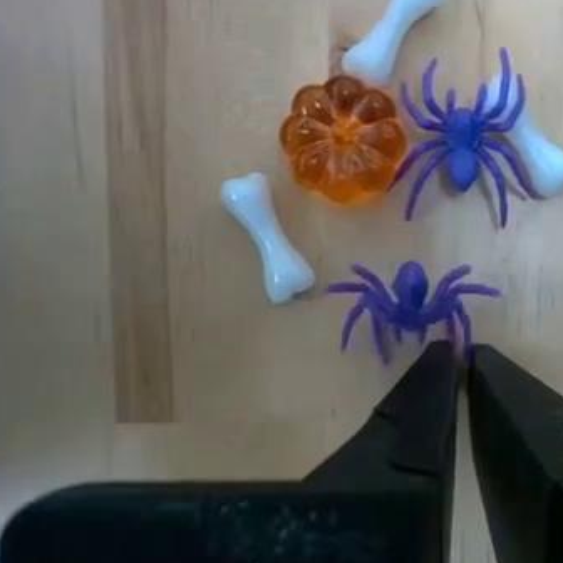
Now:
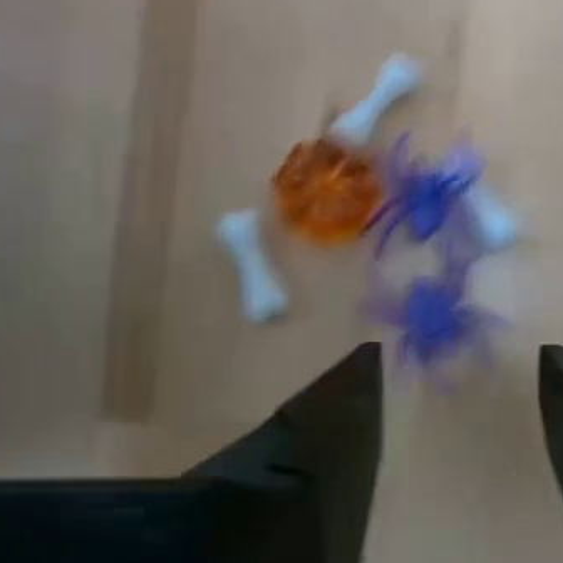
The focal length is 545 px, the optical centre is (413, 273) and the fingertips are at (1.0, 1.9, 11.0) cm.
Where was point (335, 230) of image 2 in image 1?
[357, 188]
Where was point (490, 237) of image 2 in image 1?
[540, 181]
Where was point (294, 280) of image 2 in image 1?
[316, 249]
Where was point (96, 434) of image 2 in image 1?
[116, 439]
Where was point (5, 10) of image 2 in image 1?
out of view
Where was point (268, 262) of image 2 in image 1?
[285, 231]
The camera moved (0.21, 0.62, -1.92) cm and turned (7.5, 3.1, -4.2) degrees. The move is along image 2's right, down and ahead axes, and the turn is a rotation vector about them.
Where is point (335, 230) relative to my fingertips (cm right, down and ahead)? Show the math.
Same point in image 1: (357, 188)
Lens distortion: small
With the camera's turn undone = (357, 188) rotated by (-7.5, -3.1, 4.2) degrees = (332, 255)
Disparity in y = 255 - 230 = 25 px
Pixels from centre = 255 - 273 = -18 px
Depth = (focal length * move down - pixels from centre * move ahead) / disparity = (545 * 0.62 - (-18) * (-1.92)) / 25 = (337.9 - 34.56) / 25 = 303.34 / 25 = 12.1 cm
Right of the camera = (x - centre x) * depth / focal length = (335 - 413) * 12.1 / 545 = -1.7 cm
Down from the camera = (y - centre y) * depth / focal length = (230 - 273) * 12.1 / 545 = -1.0 cm
Offset = (right, down, depth) - fingertips = (-1.7, -1.0, 12.1) - (1.0, 1.9, 11.0) = (-2.7, -2.9, 1.1) cm
Would the fingertips close on that exact spot? no
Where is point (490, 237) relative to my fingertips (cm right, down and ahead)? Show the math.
Same point in image 1: (540, 181)
Lens distortion: small
With the camera's turn undone = (540, 181) rotated by (-7.5, -3.1, 4.2) degrees = (512, 262)
Disparity in y = 262 - 237 = 25 px
Pixels from centre = 262 - 273 = -11 px
Depth = (focal length * move down - pixels from centre * move ahead) / disparity = (545 * 0.62 - (-11) * (-1.92)) / 25 = (337.9 - 21.12) / 25 = 316.78 / 25 = 12.7 cm
Right of the camera = (x - centre x) * depth / focal length = (490 - 413) * 12.7 / 545 = 1.8 cm
Down from the camera = (y - centre y) * depth / focal length = (237 - 273) * 12.7 / 545 = -0.8 cm
Offset = (right, down, depth) - fingertips = (1.8, -0.8, 12.7) - (1.0, 1.9, 11.0) = (0.8, -2.7, 1.7) cm
Would the fingertips close on that exact spot? no
